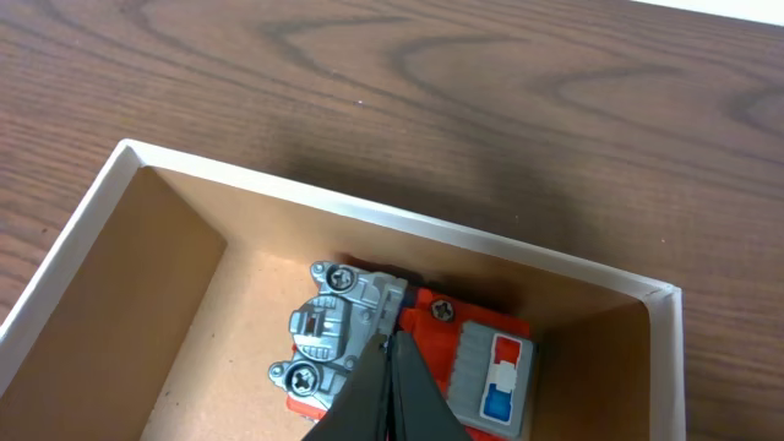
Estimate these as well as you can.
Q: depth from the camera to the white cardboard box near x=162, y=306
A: 0.176 metres
